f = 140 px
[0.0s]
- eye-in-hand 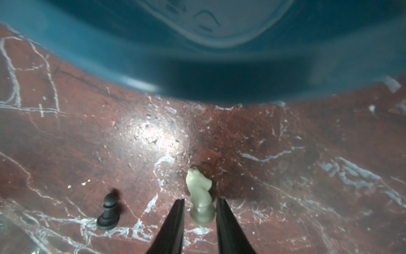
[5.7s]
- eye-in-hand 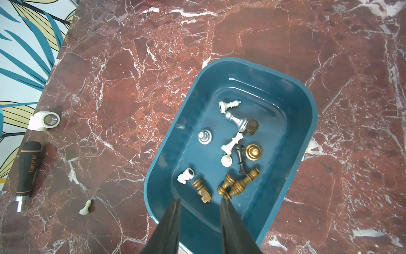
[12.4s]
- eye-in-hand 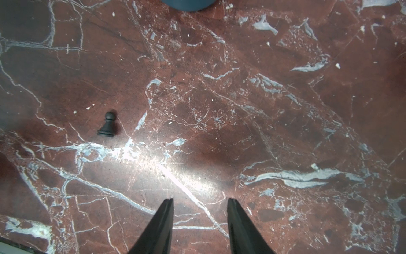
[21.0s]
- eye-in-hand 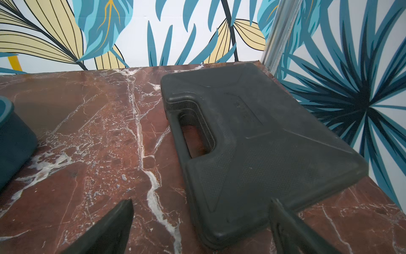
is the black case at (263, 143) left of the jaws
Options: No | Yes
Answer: No
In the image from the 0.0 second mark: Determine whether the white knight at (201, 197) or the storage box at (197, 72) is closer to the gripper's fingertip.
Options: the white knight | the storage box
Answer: the white knight
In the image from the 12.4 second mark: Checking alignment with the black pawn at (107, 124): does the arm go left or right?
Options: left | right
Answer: left
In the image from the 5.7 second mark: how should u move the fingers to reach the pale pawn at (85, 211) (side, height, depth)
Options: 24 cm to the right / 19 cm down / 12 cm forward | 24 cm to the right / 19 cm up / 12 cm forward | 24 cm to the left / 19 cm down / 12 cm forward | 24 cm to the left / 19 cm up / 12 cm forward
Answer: 24 cm to the left / 19 cm down / 12 cm forward
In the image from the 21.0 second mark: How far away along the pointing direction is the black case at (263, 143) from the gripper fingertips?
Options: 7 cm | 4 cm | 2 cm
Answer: 7 cm
